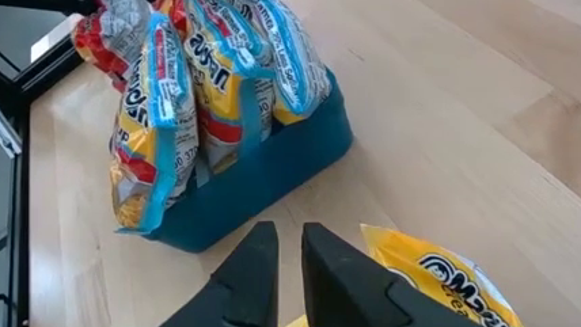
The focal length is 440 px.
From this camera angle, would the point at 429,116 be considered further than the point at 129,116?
Yes

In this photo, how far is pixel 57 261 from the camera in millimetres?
429

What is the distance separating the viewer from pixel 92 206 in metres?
0.452

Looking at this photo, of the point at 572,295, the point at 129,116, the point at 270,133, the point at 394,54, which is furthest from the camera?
the point at 394,54

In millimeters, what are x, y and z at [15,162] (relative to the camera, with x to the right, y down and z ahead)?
(-375, -2, 571)

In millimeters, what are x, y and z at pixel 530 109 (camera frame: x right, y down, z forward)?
(160, -36, 308)

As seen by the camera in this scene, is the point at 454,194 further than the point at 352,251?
Yes

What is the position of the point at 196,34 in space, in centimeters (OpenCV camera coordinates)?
(-6.5, -8.9, 30.0)

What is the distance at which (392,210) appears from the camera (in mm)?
308

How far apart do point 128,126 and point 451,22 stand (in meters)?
0.277

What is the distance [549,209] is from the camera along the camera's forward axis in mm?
268

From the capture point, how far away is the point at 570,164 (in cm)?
27.8

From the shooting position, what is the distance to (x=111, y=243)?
40.8 cm

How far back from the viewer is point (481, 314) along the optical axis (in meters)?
0.165

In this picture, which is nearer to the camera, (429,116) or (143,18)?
(429,116)

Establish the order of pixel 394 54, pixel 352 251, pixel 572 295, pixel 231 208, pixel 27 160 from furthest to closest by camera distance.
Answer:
1. pixel 27 160
2. pixel 394 54
3. pixel 231 208
4. pixel 572 295
5. pixel 352 251

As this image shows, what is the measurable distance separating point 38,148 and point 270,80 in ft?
1.462

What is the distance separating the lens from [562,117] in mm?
296

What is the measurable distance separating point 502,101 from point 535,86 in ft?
0.073

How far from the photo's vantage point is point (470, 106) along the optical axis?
328mm

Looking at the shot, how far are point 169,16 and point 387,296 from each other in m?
0.328

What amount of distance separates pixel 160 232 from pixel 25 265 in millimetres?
241

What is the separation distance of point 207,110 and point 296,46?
0.235ft
